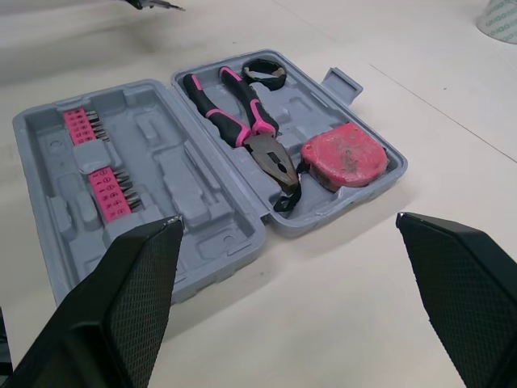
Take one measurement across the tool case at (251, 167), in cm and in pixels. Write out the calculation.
Actual span ≈ 24.8 cm
Edge pixels: (36, 222), (379, 136)
Span in the image = √((379 - 36)² + (222 - 136)²) = 354 px
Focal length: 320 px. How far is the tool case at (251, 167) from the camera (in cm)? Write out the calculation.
Distance = focal length · actual span / span in the image = 320 · 24.8 / 354 = 22.4 cm
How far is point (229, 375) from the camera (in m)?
0.16
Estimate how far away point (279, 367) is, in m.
0.16
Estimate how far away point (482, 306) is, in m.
0.06
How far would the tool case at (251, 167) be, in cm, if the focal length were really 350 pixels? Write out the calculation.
Distance = focal length · actual span / span in the image = 350 · 24.8 / 354 = 24.5 cm
